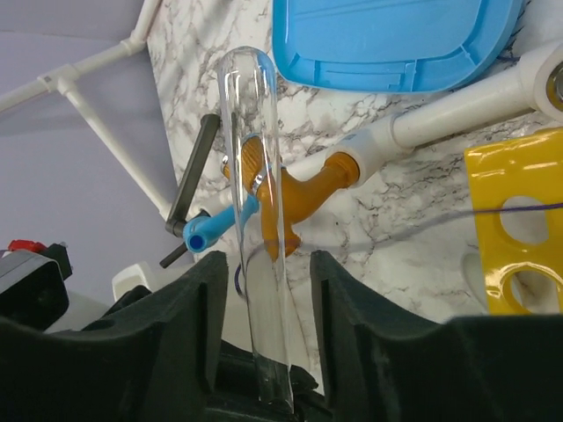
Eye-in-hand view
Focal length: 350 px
Operator: Of the surface at (160, 365) and the surface at (68, 188), which sits deeper in the scene?
Robot: The surface at (68, 188).
Operator: What is the depth value of the surface at (473, 47)? In cm, please.
Robot: 21.9 cm.
Operator: In this picture, how far from the camera is the surface at (364, 99)? In cm, please.
Robot: 30.8 cm.
Operator: What's the distance to the surface at (126, 98) from the camera position? In cm, please.
Robot: 77.8 cm.
Operator: Say the depth of the surface at (197, 375). In cm, please.
Robot: 10.2 cm.
Operator: What distance separates the surface at (215, 177) from the camera? In cm, please.
Robot: 60.1 cm.
Operator: What's the distance between the surface at (197, 375) and the surface at (364, 99)? In cm, please.
Robot: 27.3 cm.
